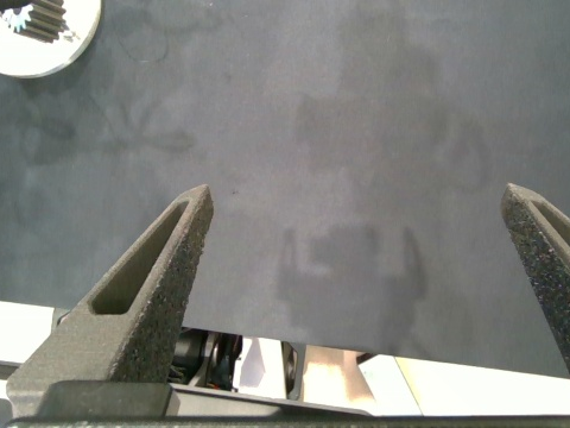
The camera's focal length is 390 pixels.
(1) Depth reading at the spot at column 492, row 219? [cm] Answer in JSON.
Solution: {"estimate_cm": 31.6}
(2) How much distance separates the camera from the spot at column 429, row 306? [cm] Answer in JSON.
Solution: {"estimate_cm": 32.4}
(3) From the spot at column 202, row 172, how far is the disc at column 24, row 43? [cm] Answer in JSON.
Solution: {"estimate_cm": 20.0}
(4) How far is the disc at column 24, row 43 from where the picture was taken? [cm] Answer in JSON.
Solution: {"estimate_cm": 36.9}
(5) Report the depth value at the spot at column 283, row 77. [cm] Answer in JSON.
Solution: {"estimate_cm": 34.2}
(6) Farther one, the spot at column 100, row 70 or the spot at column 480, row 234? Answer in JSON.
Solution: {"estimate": "spot at column 100, row 70"}
